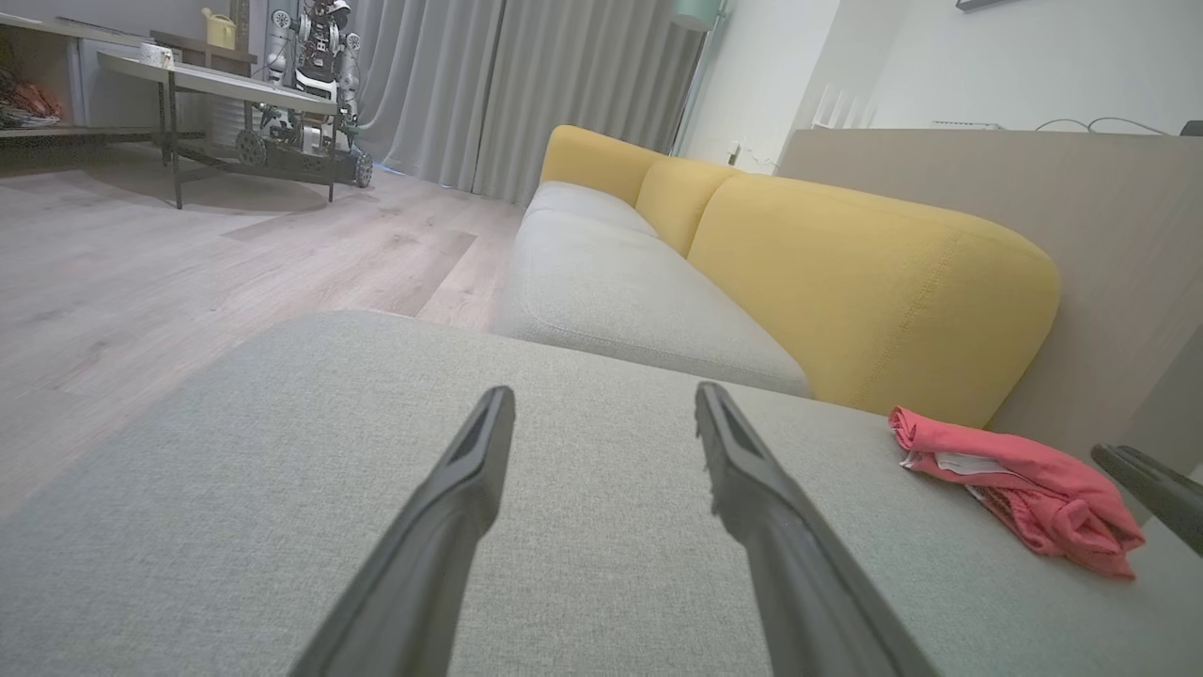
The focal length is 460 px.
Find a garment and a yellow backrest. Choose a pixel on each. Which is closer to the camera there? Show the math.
Garment: pixel (1050, 496), depth ≈ 41.3 cm
Yellow backrest: pixel (899, 292), depth ≈ 75.9 cm
Comparison: 41.3 < 75.9
Closer to the camera: garment
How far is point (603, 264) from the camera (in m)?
1.04
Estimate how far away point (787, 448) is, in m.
0.45
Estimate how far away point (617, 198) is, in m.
2.58
